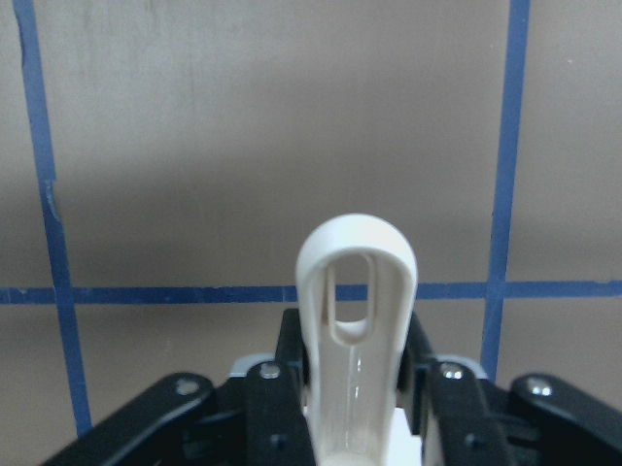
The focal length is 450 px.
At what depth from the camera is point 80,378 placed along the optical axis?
260 millimetres

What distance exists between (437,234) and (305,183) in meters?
0.08

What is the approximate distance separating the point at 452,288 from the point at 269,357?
0.16m

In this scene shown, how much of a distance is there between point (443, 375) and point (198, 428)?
5.6 cm

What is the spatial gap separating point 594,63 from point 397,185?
0.380 feet

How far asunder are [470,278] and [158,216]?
0.572ft

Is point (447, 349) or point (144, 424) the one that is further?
point (447, 349)

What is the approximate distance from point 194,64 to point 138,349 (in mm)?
161

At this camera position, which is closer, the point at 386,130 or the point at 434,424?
the point at 434,424

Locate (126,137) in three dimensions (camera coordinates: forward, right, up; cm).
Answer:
(23.5, -9.8, 4.9)

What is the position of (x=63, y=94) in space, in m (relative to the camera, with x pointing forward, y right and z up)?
(0.231, -0.130, 0.071)

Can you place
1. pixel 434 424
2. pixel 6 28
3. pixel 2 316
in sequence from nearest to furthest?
pixel 434 424 < pixel 6 28 < pixel 2 316

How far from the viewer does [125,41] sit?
0.742 ft

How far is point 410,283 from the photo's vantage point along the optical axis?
132mm

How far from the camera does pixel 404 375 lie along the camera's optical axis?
0.13m

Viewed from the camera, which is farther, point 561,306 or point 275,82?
point 561,306

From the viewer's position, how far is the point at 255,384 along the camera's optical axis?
10.0cm

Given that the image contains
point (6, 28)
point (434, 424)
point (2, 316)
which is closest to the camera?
point (434, 424)

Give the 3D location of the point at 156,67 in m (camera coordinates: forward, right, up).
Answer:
(0.228, -0.080, 0.084)

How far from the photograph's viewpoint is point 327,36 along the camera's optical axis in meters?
0.23

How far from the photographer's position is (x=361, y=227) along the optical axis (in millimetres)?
136

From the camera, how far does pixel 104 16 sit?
0.22m

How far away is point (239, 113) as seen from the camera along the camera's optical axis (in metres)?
0.23
